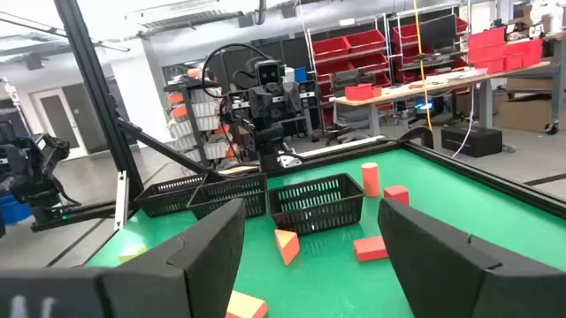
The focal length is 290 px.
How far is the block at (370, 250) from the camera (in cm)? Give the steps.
Physical size ≈ 2.9 cm
Edge pixels: (368, 237), (372, 260)
Size in the image = √((372 − 368)² + (260 − 237)²) = 23 px
Depth = focal length × physical size ÷ size in the image = 290 × 2.9 ÷ 23 = 36.6 cm
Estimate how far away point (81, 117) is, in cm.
408.6
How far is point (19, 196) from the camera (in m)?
0.69
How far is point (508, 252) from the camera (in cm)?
6.5
